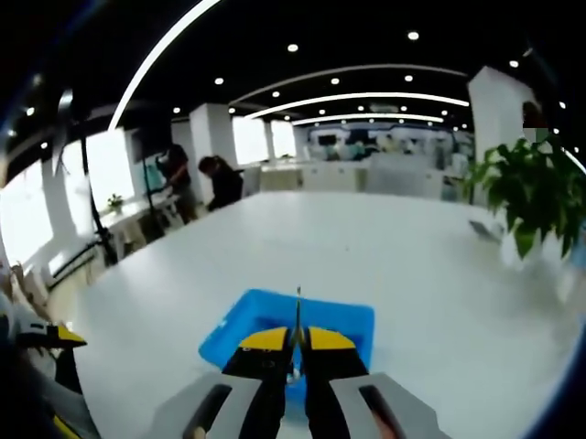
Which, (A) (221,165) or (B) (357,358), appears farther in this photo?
(A) (221,165)

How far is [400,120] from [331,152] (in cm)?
219.7

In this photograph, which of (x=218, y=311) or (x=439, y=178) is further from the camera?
(x=439, y=178)

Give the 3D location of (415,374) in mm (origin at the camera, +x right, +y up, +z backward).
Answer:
(137, -163, -146)

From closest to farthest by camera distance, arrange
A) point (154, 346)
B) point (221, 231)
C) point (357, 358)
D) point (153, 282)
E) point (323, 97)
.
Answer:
point (357, 358) → point (154, 346) → point (153, 282) → point (221, 231) → point (323, 97)

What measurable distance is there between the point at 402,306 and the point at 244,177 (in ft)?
5.904

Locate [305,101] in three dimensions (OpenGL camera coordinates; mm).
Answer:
(226, 3174, -3876)

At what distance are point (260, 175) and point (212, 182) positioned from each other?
526 mm

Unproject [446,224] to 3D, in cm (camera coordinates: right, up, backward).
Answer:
(48.8, 2.8, -49.1)

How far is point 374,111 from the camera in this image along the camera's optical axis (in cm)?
410.9

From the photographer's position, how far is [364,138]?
4598 mm

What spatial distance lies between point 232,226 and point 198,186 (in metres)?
3.839

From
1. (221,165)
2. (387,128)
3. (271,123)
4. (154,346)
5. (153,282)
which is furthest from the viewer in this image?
(271,123)

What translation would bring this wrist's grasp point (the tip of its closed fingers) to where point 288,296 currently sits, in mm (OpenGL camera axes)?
(-13, -18, -108)

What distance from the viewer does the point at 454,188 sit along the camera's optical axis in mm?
2634

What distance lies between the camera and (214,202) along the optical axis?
1787mm

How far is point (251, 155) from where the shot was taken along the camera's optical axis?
192.18 inches

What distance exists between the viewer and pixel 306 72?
270.4 centimetres

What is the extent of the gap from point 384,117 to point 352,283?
17.926 ft

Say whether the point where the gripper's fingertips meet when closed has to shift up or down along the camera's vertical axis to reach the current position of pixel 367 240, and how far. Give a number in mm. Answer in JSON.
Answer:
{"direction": "up", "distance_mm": 44}

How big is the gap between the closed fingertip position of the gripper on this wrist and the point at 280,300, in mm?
119

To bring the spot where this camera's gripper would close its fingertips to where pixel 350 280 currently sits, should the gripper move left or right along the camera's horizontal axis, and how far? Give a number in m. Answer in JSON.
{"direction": "right", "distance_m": 0.093}

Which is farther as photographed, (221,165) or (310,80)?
(310,80)

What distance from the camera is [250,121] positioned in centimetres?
464.8

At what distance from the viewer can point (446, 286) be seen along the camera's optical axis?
0.864 feet

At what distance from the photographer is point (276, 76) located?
2.790 meters

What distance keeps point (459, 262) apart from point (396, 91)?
4.434 meters
